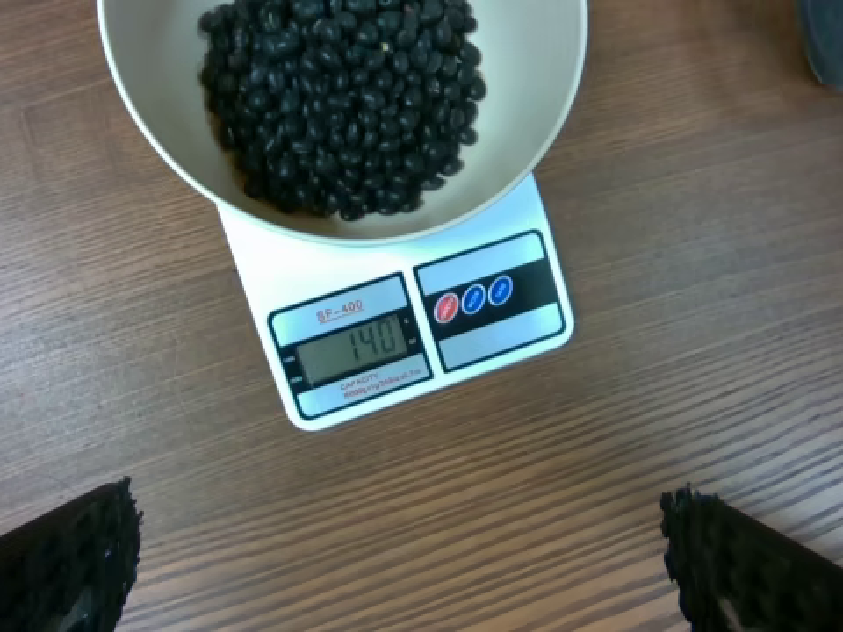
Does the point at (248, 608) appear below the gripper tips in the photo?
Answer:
Yes.
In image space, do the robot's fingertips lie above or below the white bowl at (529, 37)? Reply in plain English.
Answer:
In the image, the robot's fingertips are below the white bowl at (529, 37).
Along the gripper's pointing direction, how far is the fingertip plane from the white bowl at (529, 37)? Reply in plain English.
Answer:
About 193 mm along the axis.
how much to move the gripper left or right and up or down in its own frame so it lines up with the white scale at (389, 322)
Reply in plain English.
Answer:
Move the gripper 13 mm left and 53 mm down.
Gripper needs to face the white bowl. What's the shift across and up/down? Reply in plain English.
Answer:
Just 47 mm right and 73 mm up.
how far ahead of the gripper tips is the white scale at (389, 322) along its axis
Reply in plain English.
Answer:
I'd say 179 mm.
